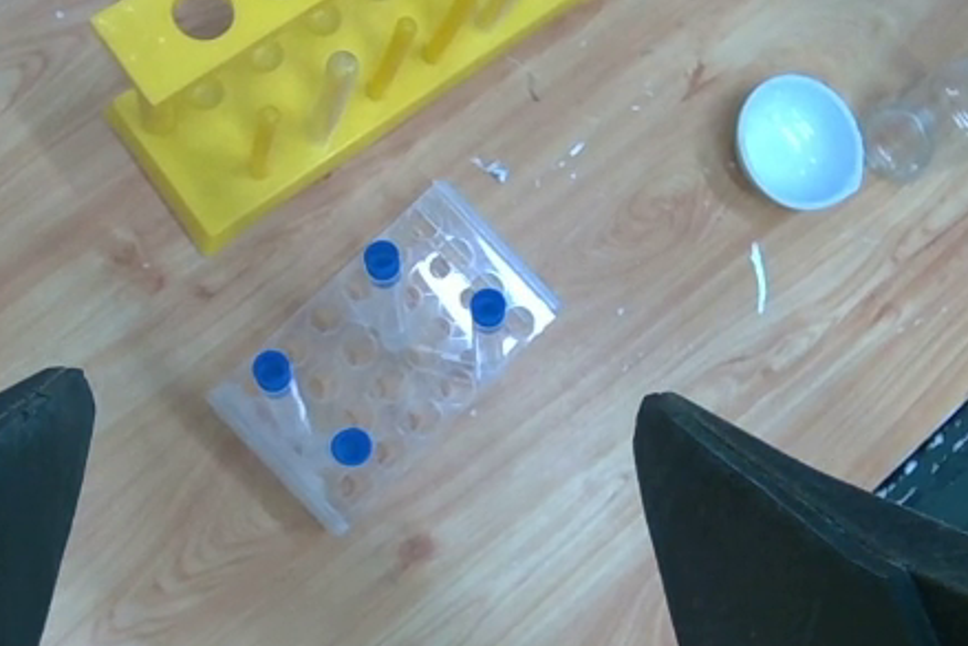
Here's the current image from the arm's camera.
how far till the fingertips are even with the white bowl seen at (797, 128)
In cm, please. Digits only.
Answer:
26.6
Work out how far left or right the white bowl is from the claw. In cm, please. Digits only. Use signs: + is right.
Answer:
20.1
